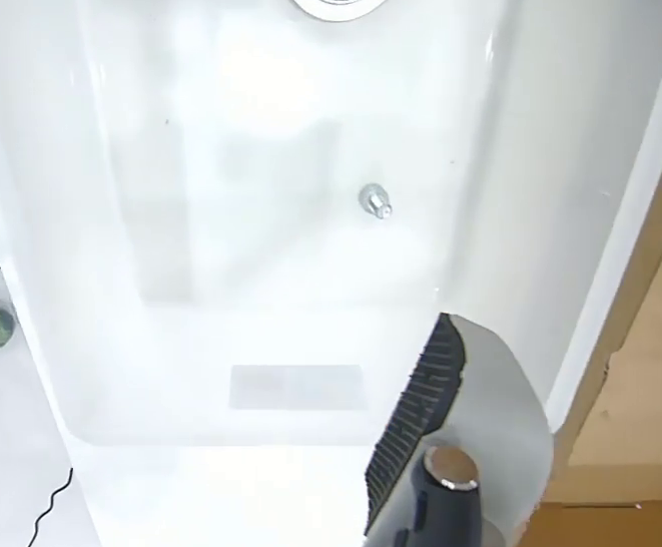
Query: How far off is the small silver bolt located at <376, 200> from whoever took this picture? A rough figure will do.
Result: 25 centimeters
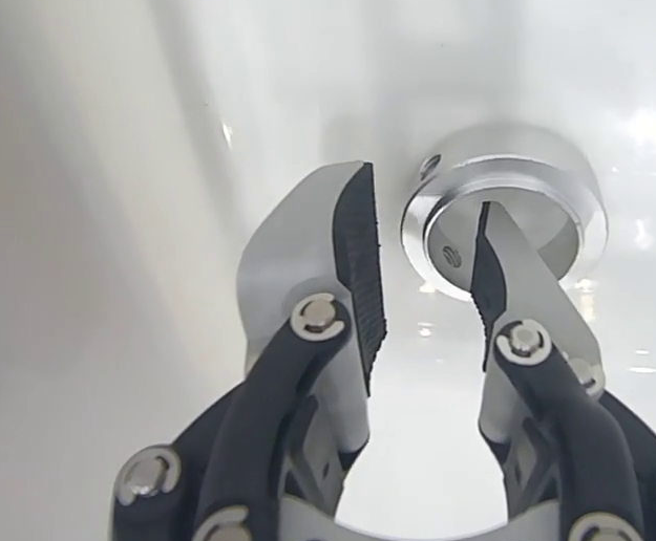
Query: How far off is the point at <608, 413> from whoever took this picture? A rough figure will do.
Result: 7 centimeters
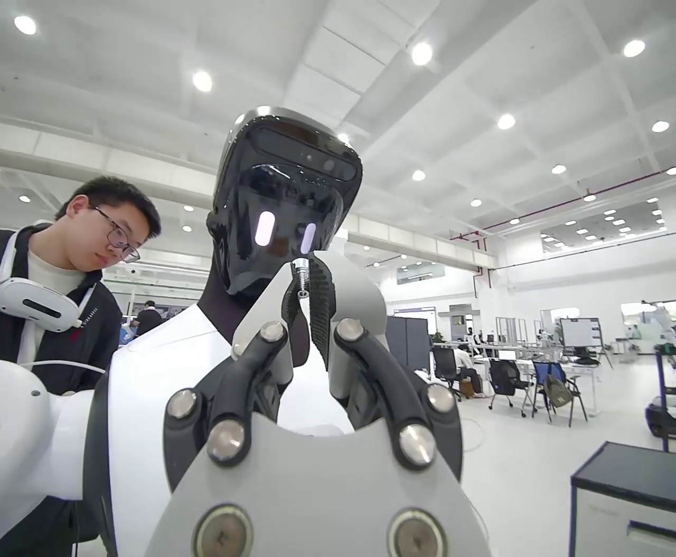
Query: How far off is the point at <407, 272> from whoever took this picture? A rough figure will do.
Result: 679 centimeters
